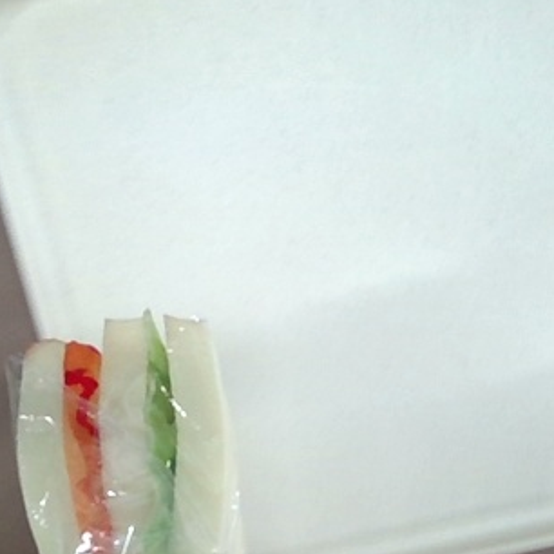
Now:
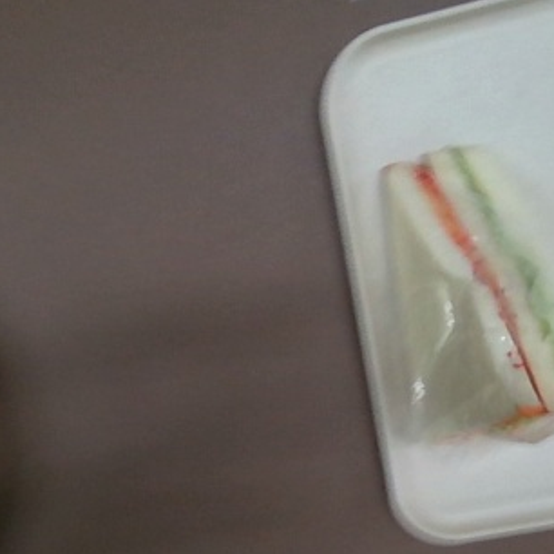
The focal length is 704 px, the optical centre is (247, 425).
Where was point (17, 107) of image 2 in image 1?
out of view
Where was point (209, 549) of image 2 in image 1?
out of view
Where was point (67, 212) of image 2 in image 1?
out of view
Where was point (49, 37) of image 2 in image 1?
out of view
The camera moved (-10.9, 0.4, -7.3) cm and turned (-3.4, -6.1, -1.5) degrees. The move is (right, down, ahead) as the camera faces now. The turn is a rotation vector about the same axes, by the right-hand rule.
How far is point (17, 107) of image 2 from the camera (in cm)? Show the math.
Match in image 1: out of view, so can't triangulate
Depth ≈ 35.7 cm
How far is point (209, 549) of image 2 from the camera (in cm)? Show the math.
Match in image 1: out of view, so can't triangulate
Depth ≈ 42.6 cm
